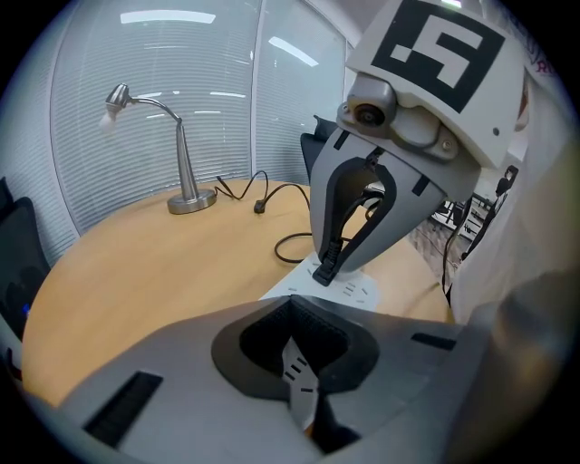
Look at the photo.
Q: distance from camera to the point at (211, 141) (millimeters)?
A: The depth is 609 millimeters.
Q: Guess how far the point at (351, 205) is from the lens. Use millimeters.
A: The point at (351, 205) sits about 117 millimeters away.
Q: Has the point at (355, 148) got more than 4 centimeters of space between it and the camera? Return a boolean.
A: true
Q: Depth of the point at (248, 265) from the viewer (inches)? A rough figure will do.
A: Somewhere near 7 inches.
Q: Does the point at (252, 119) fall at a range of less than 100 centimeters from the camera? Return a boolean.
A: true
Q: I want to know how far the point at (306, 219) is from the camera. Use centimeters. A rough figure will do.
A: Roughly 31 centimeters from the viewpoint.
